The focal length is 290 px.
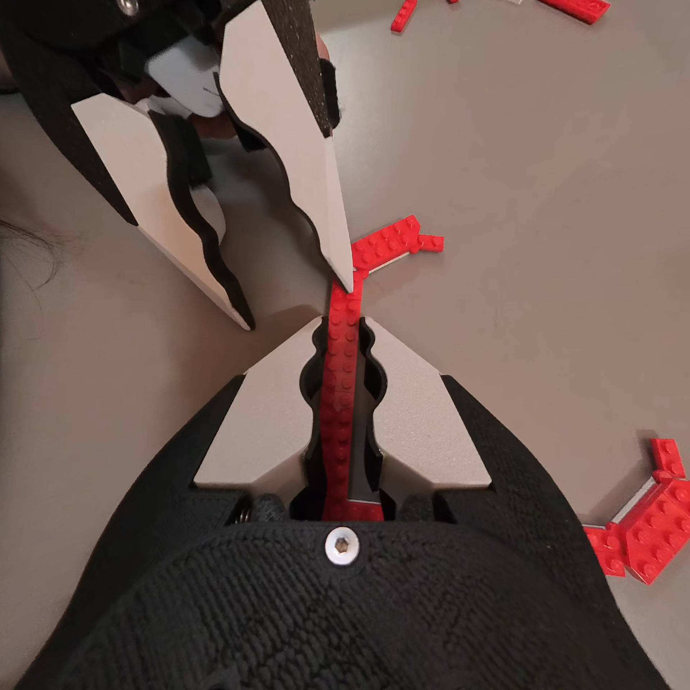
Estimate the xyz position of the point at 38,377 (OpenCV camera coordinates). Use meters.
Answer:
(-0.166, 0.017, 0.157)

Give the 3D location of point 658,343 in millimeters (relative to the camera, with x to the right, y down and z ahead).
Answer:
(157, -1, 145)

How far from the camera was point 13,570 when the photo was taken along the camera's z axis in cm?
13.3

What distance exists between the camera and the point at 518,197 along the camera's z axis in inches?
6.70

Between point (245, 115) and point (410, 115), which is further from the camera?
point (410, 115)

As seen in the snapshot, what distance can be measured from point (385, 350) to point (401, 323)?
5.1 centimetres

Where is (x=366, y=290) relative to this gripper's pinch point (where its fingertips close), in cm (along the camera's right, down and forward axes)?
(1.2, -1.7, 0.7)

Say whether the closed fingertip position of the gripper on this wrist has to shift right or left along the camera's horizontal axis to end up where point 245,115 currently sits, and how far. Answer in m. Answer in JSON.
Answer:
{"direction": "left", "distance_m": 0.035}

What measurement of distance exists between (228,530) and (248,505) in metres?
0.011

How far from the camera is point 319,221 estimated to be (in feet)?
0.397

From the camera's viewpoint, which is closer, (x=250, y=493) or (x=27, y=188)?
(x=250, y=493)

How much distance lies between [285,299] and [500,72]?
0.213 meters

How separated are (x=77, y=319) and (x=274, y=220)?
12.6cm

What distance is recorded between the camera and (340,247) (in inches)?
5.13

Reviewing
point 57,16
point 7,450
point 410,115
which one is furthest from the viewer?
point 410,115

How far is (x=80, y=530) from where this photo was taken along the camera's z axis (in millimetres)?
137

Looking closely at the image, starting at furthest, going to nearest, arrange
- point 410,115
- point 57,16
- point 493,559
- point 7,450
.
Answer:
1. point 410,115
2. point 7,450
3. point 57,16
4. point 493,559

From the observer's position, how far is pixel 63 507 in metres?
0.140

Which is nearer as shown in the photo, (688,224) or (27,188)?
(688,224)

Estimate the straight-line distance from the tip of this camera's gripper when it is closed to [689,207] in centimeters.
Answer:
20.4

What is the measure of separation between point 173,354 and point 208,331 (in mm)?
22

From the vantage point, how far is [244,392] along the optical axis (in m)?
0.089

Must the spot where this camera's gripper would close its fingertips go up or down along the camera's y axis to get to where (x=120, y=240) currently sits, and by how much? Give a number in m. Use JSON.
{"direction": "up", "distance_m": 0.050}

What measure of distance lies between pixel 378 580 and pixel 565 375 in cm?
14.4

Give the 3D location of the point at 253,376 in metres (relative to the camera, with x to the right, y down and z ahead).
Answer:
(-0.030, 0.010, 0.095)

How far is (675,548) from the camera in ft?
0.374

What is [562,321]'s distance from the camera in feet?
0.492
